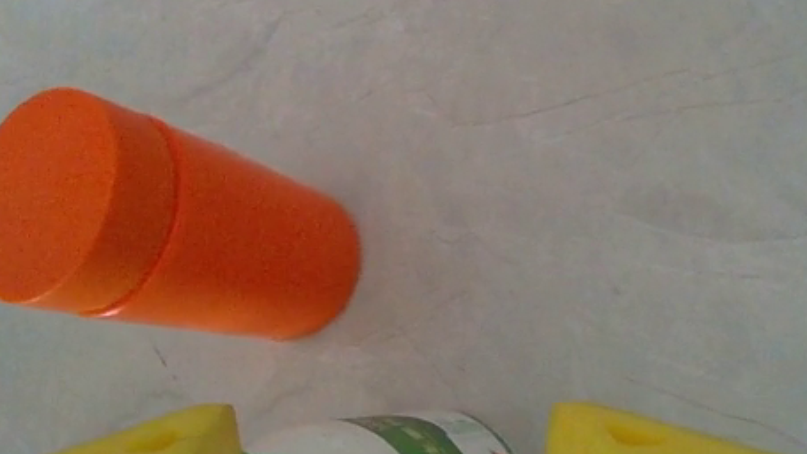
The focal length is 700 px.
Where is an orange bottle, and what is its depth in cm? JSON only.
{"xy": [101, 211], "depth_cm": 14.4}
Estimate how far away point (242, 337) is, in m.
0.252
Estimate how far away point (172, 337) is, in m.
0.266
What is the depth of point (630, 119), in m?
0.208
